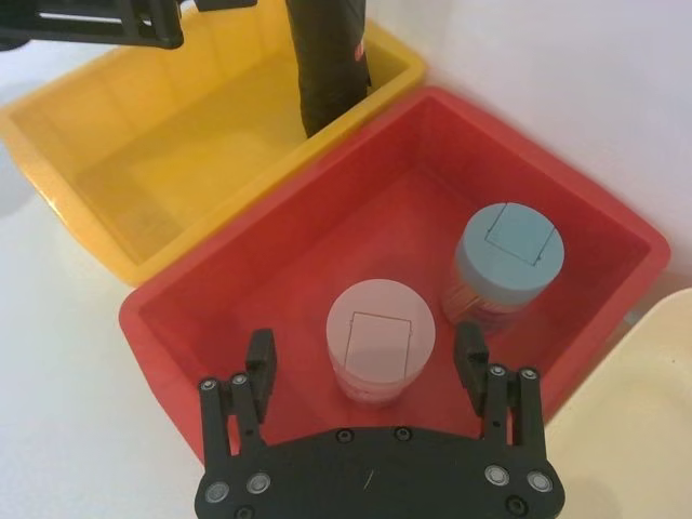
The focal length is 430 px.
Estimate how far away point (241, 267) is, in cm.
25.7
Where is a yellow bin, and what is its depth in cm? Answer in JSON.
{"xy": [149, 145], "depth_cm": 34.8}
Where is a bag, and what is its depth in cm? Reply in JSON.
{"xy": [328, 27], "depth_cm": 23.5}
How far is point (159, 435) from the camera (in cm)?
25.4
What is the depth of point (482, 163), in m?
0.28
